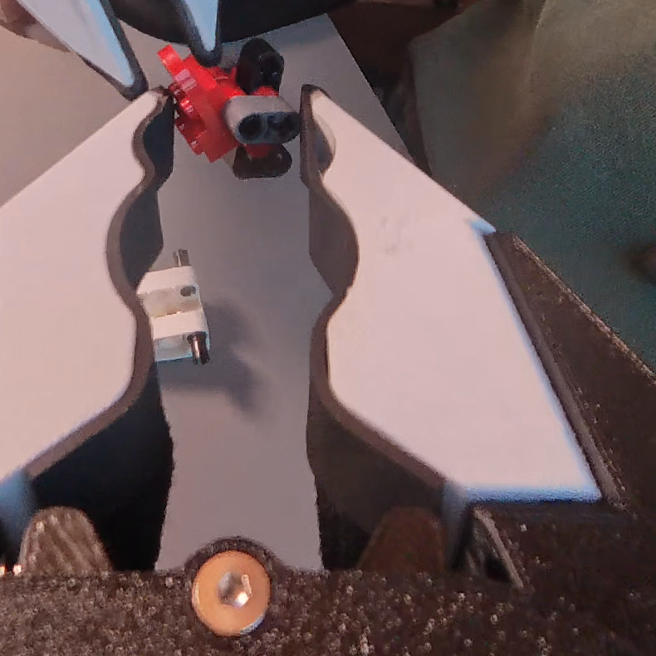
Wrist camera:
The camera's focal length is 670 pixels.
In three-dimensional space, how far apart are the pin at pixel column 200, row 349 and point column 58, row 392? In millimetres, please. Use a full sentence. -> A string stretched from the pin at pixel column 200, row 349 to point column 58, row 392 would measure 132 mm.
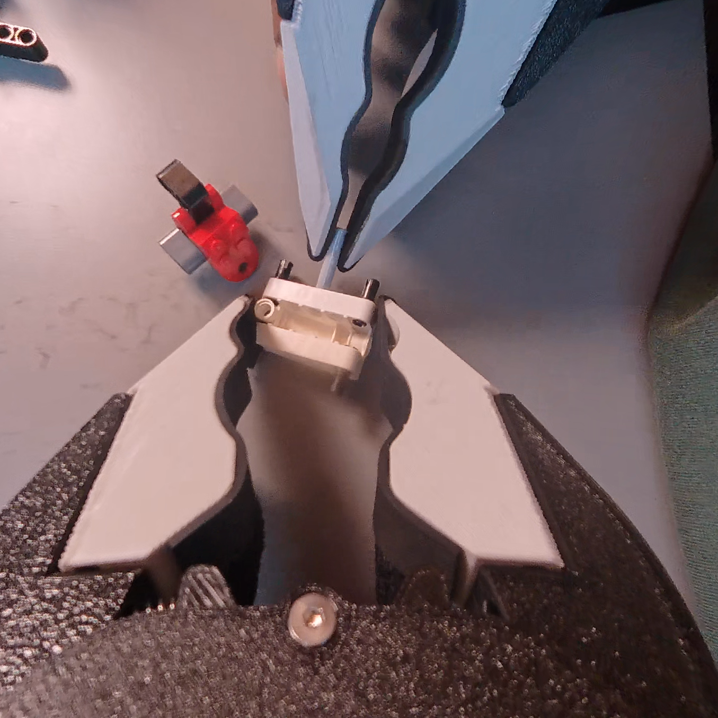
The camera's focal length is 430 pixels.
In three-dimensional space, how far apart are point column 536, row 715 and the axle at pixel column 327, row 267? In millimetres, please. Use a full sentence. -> A string stretched from point column 536, row 715 to the axle at pixel column 327, row 267 would measure 119 mm.
